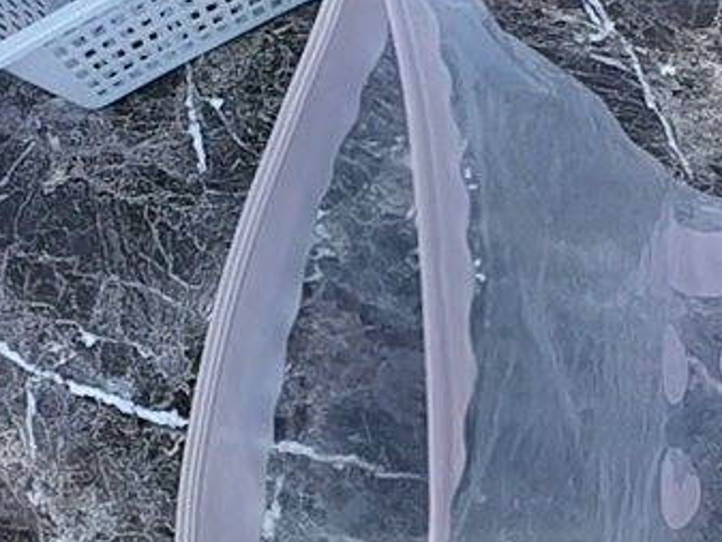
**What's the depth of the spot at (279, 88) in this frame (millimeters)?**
around 377 mm

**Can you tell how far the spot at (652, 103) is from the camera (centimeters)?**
around 34.0 cm

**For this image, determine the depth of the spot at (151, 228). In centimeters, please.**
around 35.8 cm

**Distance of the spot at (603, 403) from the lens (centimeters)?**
around 29.0 cm

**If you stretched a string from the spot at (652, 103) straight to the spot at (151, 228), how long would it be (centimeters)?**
around 25.9 cm

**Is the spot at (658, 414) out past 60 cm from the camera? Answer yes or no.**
no

